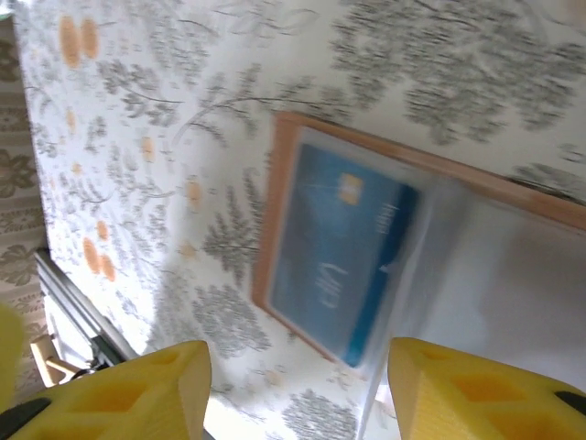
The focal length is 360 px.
[request] Need to know if the point at x=499, y=299 is further from the camera than the point at x=71, y=294.
[reply] No.
[request] Does the point at x=553, y=221 appear closer to the camera than the point at x=58, y=104 in this picture?
[reply] Yes.
[request] between the point at x=303, y=149 and the point at x=401, y=262 which is further from camera
[reply] The point at x=303, y=149, I'd say.
[request] Measure the point at x=303, y=149 to the point at x=58, y=104, straight line. Give it in inches.
[reply] Around 12.2 in.
